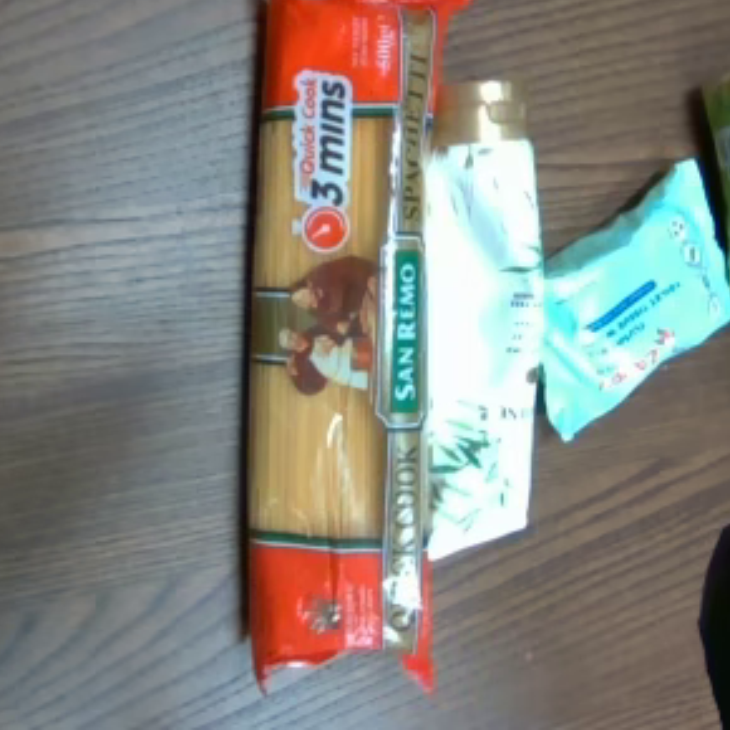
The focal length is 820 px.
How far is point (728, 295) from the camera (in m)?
0.411
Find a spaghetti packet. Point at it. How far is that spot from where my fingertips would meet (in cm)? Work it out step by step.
Where the fingertips would meet: at (251, 568), depth ≈ 9.5 cm
Spaghetti packet: at (338, 469), depth ≈ 33.9 cm
Forward = object depth − fingertip depth = 33.9 − 9.5 = 24.4 cm
Right of the fingertips ≈ 3.3 cm
Down from the fingertips ≈ 4.5 cm
Total distance = √(forward² + right² + down²) = √(24.4² + 3.3² + 4.5²) = 25.0 cm
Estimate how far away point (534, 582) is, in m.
0.406
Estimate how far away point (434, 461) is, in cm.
35.9
